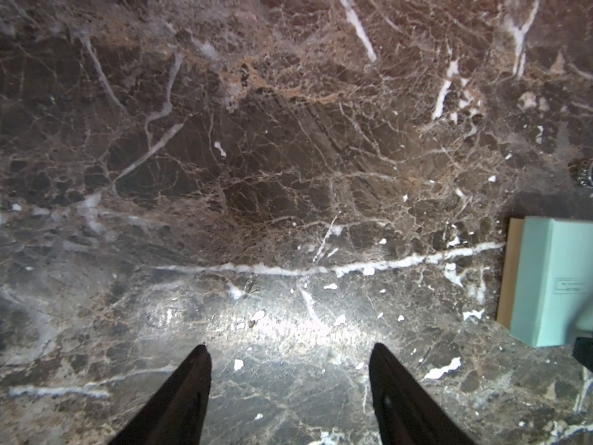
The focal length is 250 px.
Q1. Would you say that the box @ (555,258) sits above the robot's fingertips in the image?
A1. Yes.

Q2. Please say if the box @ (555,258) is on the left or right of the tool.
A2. right

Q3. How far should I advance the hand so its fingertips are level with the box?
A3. Estimated 67 mm.

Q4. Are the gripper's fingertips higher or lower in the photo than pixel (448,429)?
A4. The gripper's fingertips are higher in the photo.

